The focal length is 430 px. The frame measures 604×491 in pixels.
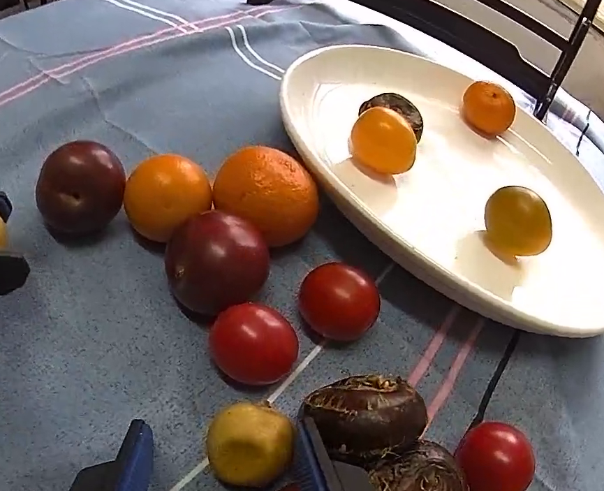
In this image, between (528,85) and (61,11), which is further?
(528,85)

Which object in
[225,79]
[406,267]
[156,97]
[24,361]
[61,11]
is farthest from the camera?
[61,11]

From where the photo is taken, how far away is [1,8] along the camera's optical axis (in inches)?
74.95

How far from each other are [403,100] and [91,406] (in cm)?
24.4

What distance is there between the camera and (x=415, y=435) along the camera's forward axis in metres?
0.118

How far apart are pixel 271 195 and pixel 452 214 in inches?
4.65

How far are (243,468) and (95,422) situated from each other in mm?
53

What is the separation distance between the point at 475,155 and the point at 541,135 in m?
0.082

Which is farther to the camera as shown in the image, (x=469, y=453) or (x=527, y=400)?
(x=527, y=400)

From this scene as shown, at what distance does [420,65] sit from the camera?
0.328 meters

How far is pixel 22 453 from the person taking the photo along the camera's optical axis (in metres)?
0.104

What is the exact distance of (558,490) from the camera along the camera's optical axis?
139 mm

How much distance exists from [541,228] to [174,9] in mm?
379

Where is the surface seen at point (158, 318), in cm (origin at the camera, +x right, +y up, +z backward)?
(-5.3, -2.7, -15.3)

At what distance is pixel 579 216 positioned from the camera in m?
0.277

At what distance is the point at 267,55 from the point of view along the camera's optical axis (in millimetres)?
336

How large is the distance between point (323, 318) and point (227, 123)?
148mm

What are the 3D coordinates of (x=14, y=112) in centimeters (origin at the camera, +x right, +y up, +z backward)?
(-17.9, 9.7, -22.6)

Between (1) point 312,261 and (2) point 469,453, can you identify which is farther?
(1) point 312,261

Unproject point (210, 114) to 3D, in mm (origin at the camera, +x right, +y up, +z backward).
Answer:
(-54, 83, -256)

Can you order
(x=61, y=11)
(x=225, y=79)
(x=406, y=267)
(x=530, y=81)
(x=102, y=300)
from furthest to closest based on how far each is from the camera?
1. (x=530, y=81)
2. (x=61, y=11)
3. (x=225, y=79)
4. (x=406, y=267)
5. (x=102, y=300)

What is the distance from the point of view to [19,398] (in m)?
0.116

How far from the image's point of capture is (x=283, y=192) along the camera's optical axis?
0.568 ft
